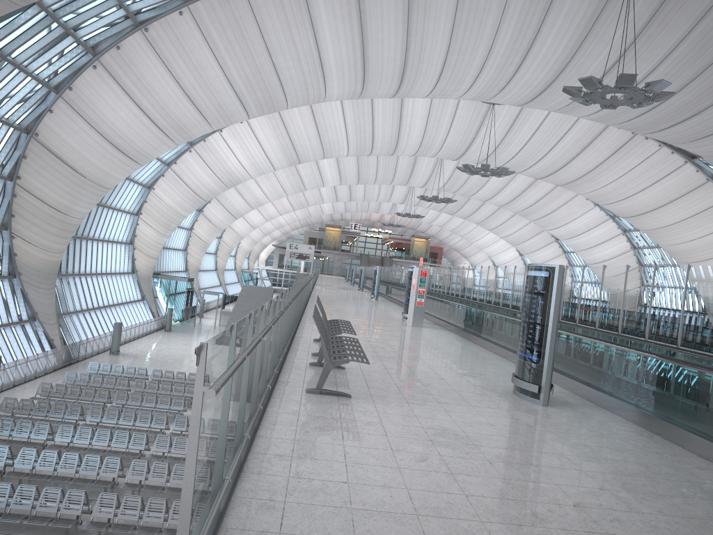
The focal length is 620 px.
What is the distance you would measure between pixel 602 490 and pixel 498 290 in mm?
15353

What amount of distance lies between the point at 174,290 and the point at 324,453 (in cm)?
5071

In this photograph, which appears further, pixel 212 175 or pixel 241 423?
pixel 212 175

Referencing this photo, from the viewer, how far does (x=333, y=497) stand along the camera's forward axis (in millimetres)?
3995

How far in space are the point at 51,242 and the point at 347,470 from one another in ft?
99.3

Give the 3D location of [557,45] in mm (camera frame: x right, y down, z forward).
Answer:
(9149, -10100, 28122)

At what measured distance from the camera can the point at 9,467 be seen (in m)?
16.9

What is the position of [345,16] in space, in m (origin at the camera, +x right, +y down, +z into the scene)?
(-0.49, -10.74, 26.41)

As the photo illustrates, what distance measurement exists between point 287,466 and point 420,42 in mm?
26541

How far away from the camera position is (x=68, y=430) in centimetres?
1852

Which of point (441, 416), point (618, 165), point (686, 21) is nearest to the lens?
point (441, 416)

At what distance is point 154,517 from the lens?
46.1 feet

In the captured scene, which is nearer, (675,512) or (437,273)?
(675,512)

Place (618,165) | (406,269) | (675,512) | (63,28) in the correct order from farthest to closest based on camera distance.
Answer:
(618,165) → (406,269) → (63,28) → (675,512)

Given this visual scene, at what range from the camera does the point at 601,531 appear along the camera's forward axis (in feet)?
13.0

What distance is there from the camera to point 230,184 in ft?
163

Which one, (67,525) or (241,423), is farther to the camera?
(67,525)

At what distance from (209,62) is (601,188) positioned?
35.1 meters

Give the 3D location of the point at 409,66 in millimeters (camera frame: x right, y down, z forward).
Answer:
(2582, -9736, 29928)

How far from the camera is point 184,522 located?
9.02 feet

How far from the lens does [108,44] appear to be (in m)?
25.0

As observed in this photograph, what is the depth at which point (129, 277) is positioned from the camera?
4733cm

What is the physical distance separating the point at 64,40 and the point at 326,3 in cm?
1038
